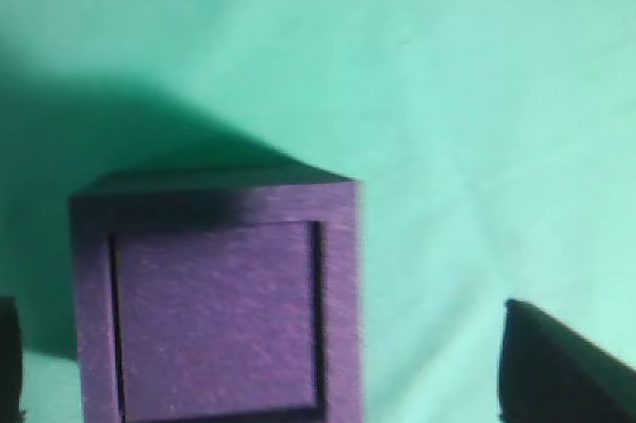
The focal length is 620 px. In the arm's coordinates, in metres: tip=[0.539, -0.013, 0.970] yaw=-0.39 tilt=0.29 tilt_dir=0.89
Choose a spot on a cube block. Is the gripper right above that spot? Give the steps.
Cube block: at (214, 319)
Spot straight below the gripper: (235, 220)
Error right in the picture ≈ -0.006 m
Error up in the picture ≈ -0.030 m
Picture right, in the arm's axes = (cos(yaw), sin(yaw)) = (cos(-0.39), sin(-0.39)) = (0.925, -0.380)
Picture up, in the arm's axes = (-sin(yaw), cos(yaw)) = (0.380, 0.925)
Move = error right × picture right + error up × picture up = -0.006 × (0.925, -0.380) + (-0.030) × (0.380, 0.925) = (-0.017, -0.025) m
New position = tip + move = (0.539, -0.013) + (-0.017, -0.025) = (0.522, -0.038) m
Length of the move = √((-0.017)² + (-0.025)²) = 0.030 m
Lined up (within 0.02 m)? 0.030 ≥ 0.02, so no
